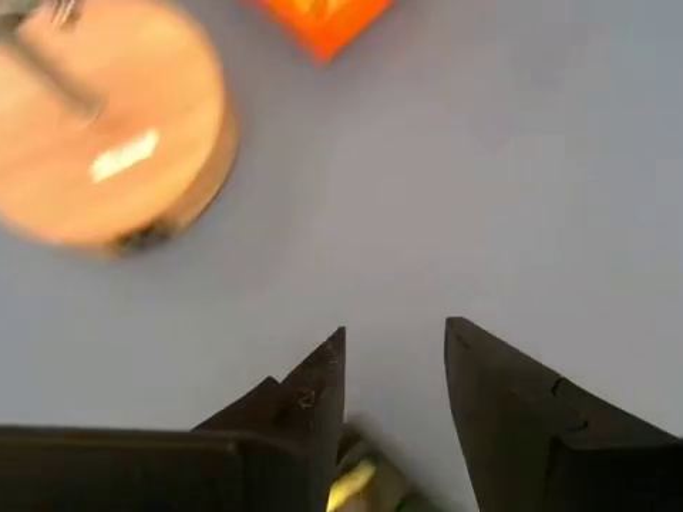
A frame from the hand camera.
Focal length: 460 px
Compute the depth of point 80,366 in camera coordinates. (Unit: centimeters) About 24 cm.
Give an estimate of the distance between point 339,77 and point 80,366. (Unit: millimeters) About 214 mm.
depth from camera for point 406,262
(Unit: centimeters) About 25 cm.
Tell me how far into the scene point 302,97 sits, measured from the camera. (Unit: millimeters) About 267 mm.
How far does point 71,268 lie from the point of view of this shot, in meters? About 0.25 m.
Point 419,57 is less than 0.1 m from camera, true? No.
